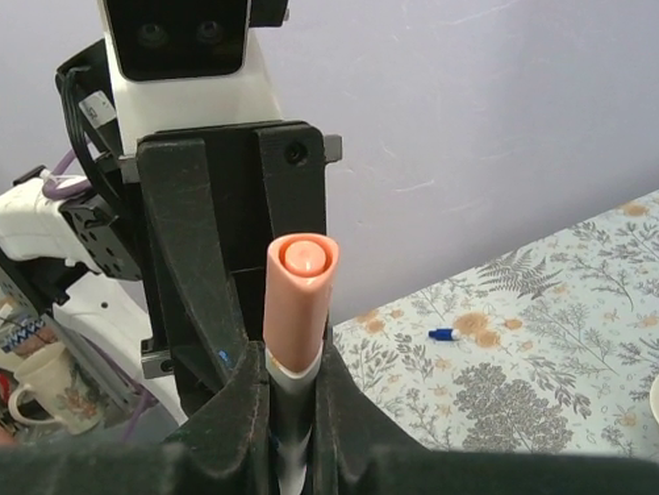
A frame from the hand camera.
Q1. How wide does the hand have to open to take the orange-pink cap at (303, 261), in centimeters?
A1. 1.2 cm

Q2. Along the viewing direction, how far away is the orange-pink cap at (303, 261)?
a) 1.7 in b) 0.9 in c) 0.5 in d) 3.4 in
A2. d

